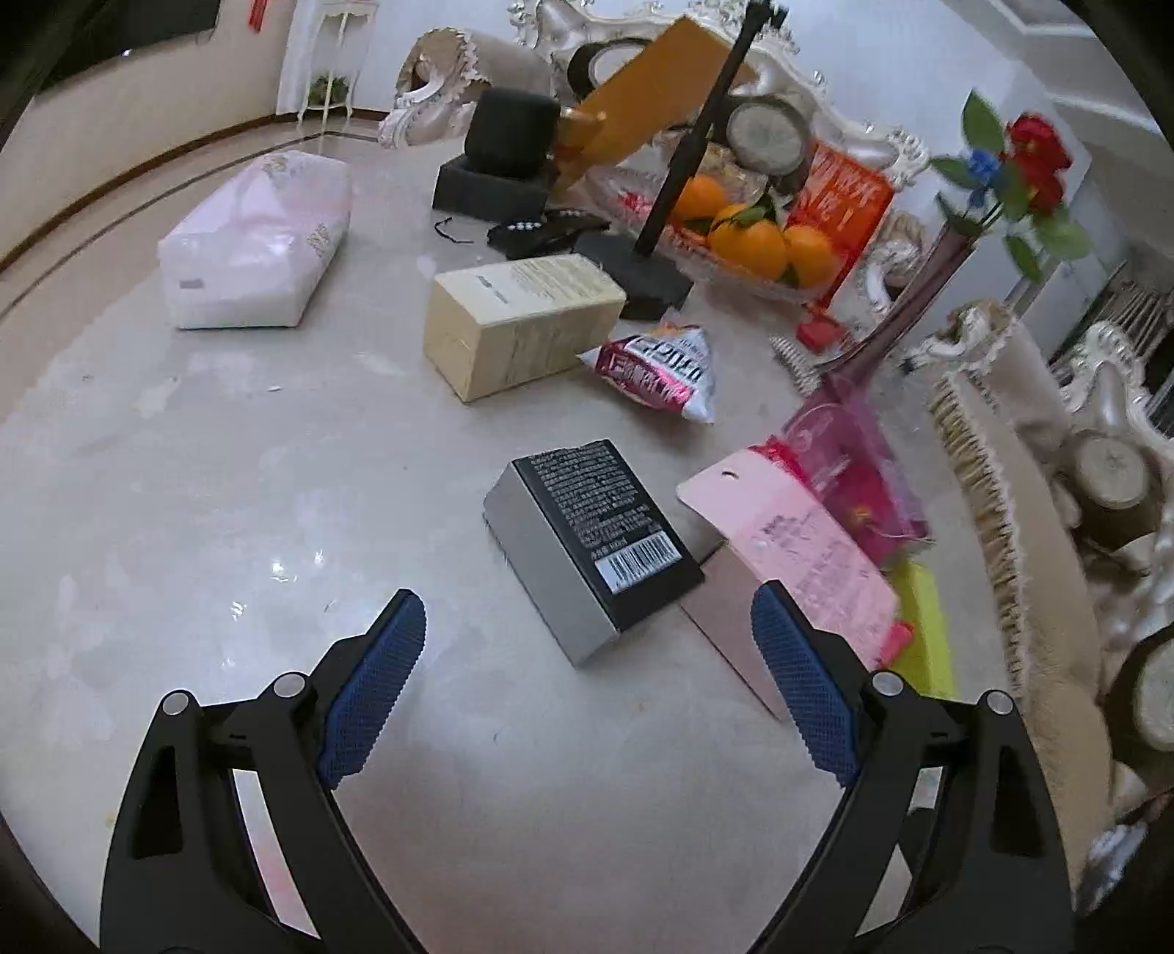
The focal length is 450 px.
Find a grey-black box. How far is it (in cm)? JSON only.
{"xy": [585, 538], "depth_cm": 13.4}
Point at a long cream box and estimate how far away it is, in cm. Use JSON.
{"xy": [503, 326], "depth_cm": 18.3}
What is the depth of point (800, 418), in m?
0.27
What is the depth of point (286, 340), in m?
0.19
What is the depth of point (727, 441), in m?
0.26
